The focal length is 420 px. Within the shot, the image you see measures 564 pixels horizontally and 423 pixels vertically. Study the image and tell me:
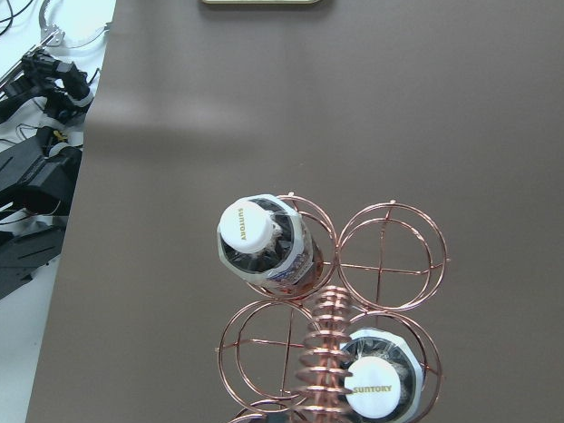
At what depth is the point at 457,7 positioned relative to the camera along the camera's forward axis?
59.3 centimetres

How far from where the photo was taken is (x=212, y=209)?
0.625 m

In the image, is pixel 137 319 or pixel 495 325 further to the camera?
pixel 137 319

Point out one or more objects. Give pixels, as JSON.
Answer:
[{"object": "coiled handle", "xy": [324, 355]}]

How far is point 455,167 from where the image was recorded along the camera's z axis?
56.8 cm

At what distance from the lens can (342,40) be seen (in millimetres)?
619

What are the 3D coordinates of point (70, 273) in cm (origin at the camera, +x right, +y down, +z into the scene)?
(-32.9, 9.7, 65.7)

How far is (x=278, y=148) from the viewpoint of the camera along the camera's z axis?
24.31 inches

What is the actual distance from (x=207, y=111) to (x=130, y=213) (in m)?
0.197

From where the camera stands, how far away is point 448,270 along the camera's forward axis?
0.556 m

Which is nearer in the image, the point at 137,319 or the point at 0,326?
the point at 137,319

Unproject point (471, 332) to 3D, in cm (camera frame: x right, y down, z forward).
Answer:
(24.4, 15.6, 54.0)

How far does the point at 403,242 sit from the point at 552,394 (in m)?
0.255

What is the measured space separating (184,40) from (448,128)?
0.421m

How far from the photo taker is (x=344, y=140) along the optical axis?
1.972ft

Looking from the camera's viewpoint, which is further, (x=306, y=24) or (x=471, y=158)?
(x=306, y=24)

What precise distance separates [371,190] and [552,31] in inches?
12.73

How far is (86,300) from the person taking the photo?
64.7 centimetres
